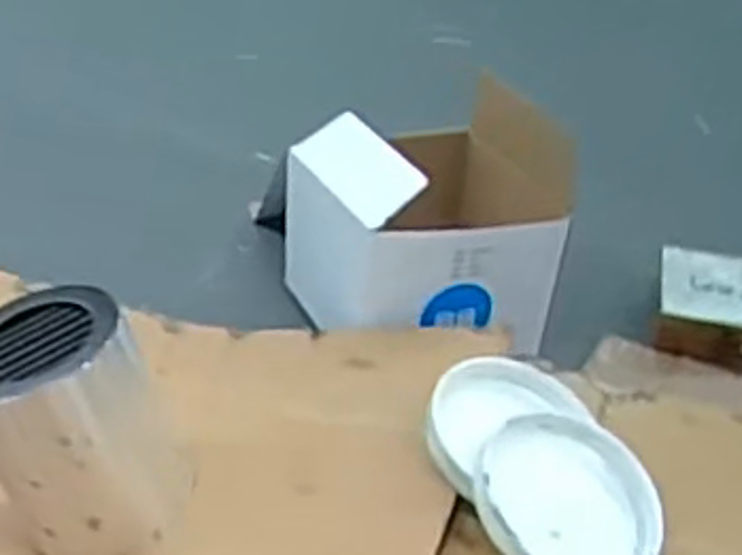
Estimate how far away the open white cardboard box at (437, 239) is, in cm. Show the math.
Opposite edges: (284, 213), (571, 213)
Physical size ≈ 18.3 cm
Size in pixels = 571 - 284 = 287 px
Focal length ≈ 1200 px
Distance from the camera = focal length * physical size / size in pixels = 1200 * 18.3 / 287 = 76.5 cm
